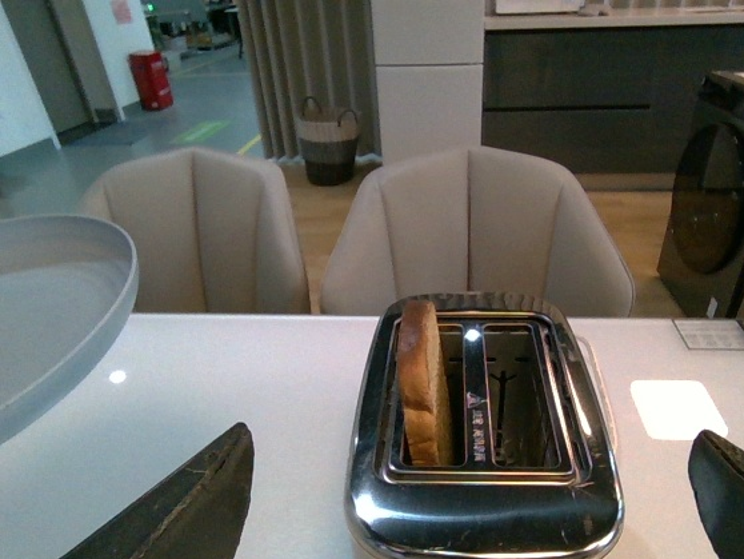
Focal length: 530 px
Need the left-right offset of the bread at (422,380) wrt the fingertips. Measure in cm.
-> 1.2cm to the left
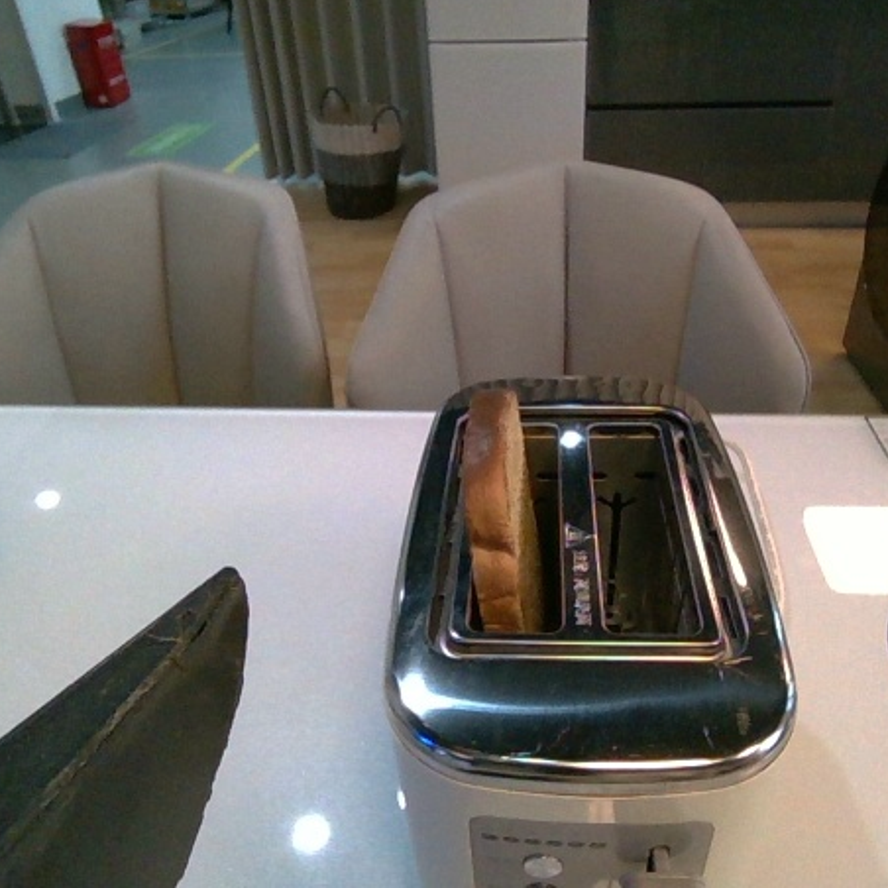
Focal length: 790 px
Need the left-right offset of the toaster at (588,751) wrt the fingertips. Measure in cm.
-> 2.0cm to the right
